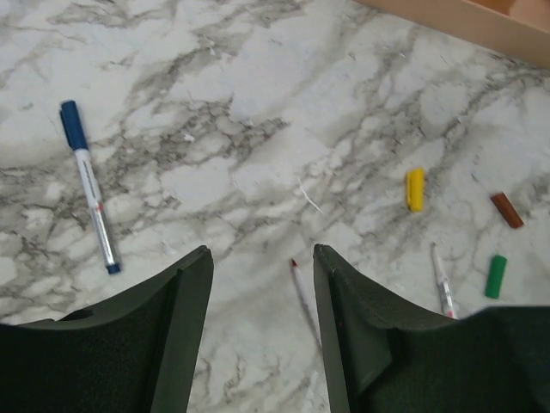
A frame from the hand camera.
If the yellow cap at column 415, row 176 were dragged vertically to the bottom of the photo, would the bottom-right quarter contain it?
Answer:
yes
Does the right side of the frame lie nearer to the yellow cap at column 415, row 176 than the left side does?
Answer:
yes
